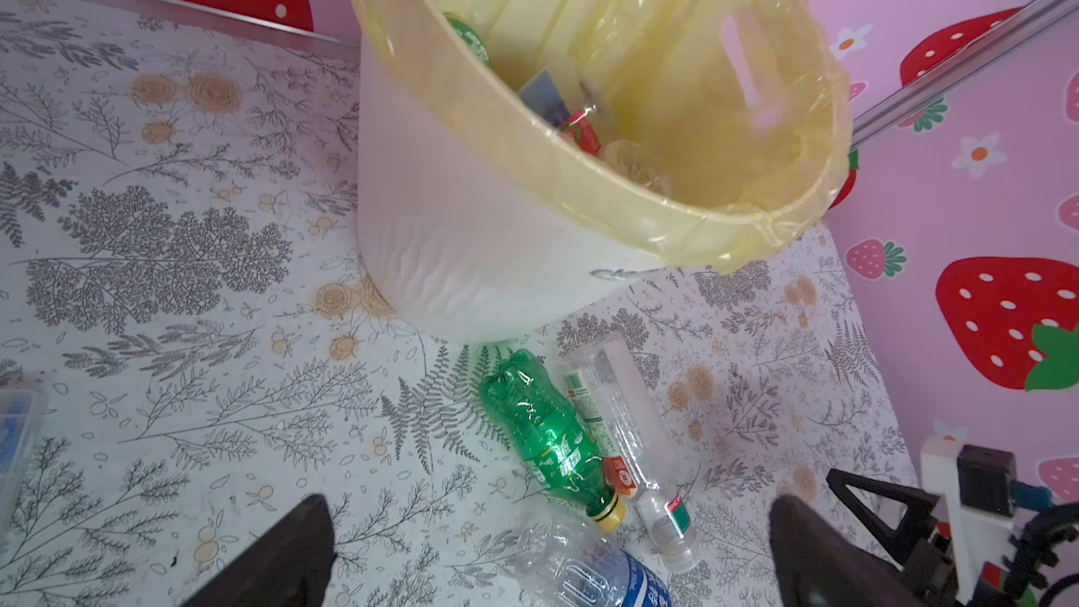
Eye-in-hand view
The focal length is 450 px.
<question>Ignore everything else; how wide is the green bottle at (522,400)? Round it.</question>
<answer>Maybe 5 cm.</answer>
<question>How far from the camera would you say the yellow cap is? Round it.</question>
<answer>Around 39 cm.</answer>
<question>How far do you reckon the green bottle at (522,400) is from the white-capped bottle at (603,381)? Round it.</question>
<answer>Looks like 8 cm.</answer>
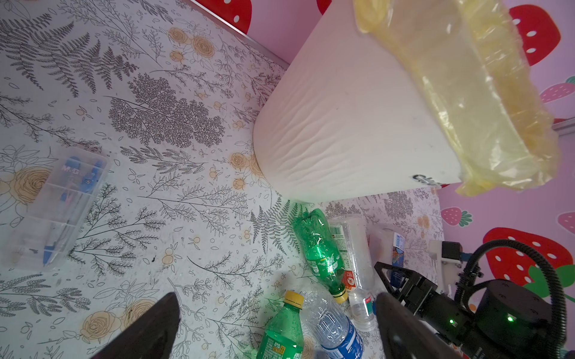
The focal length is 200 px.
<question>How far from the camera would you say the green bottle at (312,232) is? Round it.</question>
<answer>Around 35 cm.</answer>
